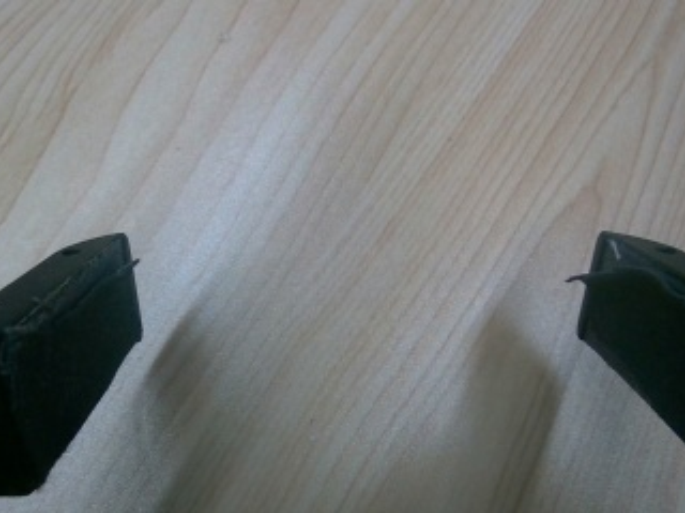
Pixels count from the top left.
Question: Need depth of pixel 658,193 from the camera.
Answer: About 12.4 cm.

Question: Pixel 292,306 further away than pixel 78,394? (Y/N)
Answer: Y.

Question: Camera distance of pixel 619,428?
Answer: About 10.1 cm.

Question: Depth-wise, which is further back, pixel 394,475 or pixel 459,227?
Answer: Pixel 459,227.

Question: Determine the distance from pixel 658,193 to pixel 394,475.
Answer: About 9.9 cm.

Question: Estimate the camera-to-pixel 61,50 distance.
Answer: About 13.3 cm.

